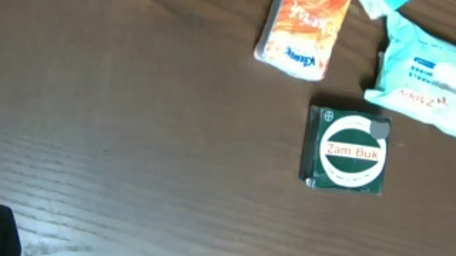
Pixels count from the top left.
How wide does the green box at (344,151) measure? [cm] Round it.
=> It's about 7 cm across.
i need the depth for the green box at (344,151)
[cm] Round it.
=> Around 36 cm.
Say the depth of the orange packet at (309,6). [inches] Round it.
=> The camera is 14 in from the orange packet at (309,6).
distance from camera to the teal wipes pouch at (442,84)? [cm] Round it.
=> 37 cm, roughly.
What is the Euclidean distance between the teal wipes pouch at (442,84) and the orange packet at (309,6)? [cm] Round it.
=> That's roughly 13 cm.
